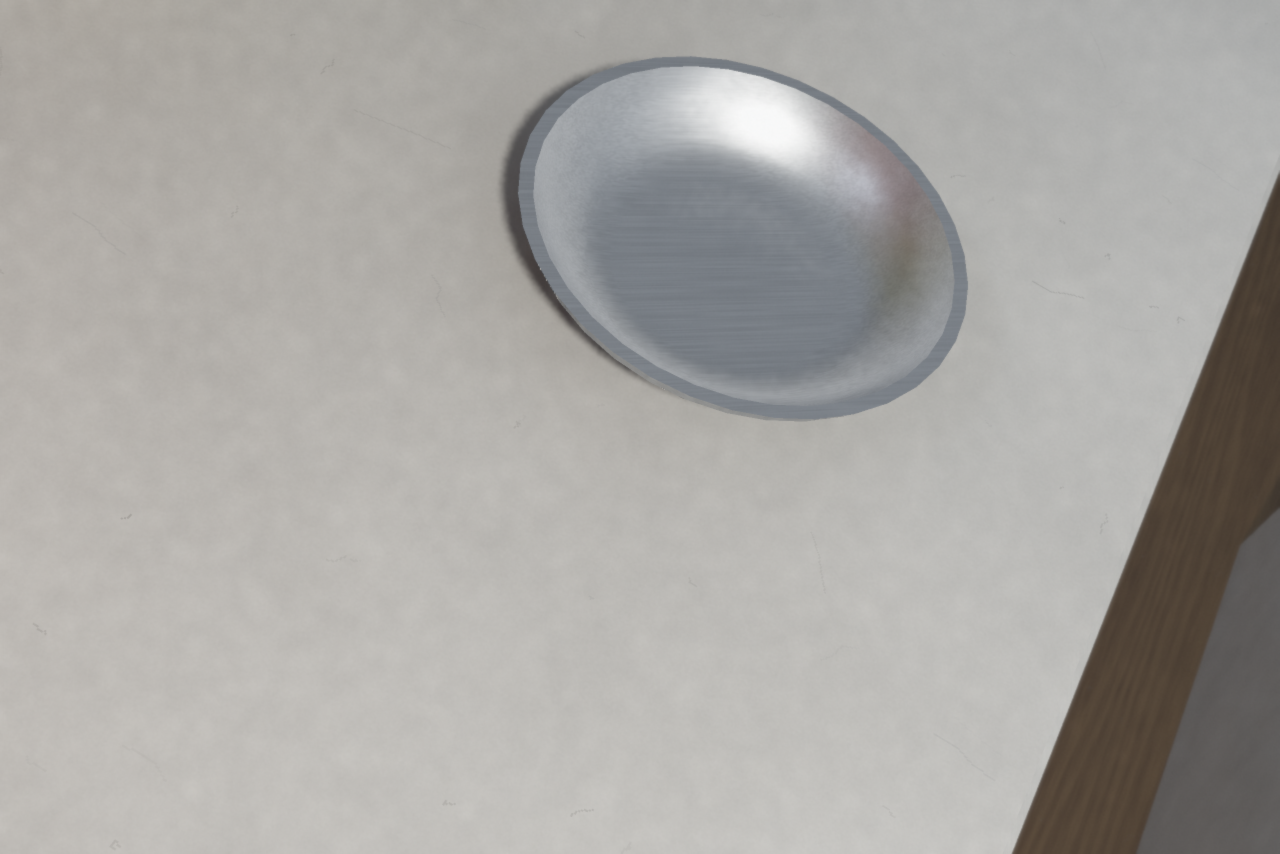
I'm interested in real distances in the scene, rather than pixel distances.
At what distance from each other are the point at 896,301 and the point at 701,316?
42 mm

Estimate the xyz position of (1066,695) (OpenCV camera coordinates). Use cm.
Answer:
(8.1, 5.1, 33.3)

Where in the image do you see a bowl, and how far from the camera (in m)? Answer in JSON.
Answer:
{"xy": [742, 239], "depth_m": 0.373}

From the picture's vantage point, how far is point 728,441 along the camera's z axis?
0.346 m

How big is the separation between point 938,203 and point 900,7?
88 mm

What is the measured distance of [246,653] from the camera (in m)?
0.293

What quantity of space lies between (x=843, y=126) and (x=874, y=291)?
0.125 ft

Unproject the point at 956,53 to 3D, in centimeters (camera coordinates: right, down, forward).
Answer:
(7.8, -9.2, 43.5)

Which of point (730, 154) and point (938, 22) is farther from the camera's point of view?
point (938, 22)

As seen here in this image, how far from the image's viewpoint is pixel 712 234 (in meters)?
0.371

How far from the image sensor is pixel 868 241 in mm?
377

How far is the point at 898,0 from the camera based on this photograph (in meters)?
0.441

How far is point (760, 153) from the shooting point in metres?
0.384

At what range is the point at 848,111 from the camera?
1.251 feet

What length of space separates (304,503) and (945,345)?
12.9 cm

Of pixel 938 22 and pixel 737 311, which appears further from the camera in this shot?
pixel 938 22

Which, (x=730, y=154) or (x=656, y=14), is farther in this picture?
(x=656, y=14)

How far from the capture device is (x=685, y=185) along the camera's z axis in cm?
37.7
